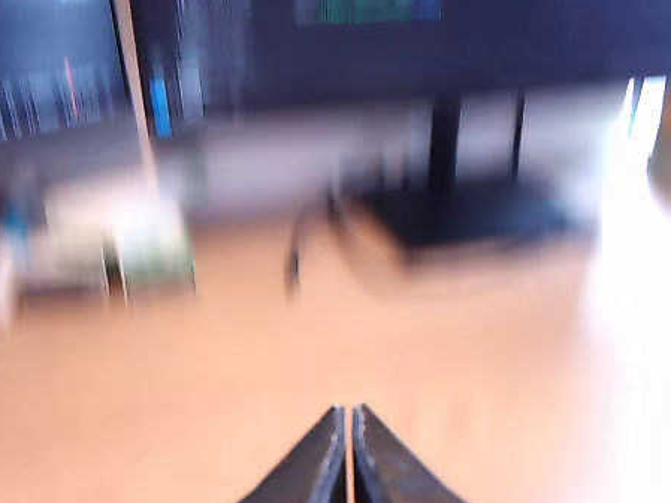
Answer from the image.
Pixel [626, 251] — depth? Round it. Answer: 0.53 metres
Pixel [464, 148] — depth? Round it. Answer: 0.68 metres
Pixel [401, 135] — depth? Round it. Answer: 0.65 metres
Pixel [53, 342] — depth? Round it. Answer: 0.40 metres
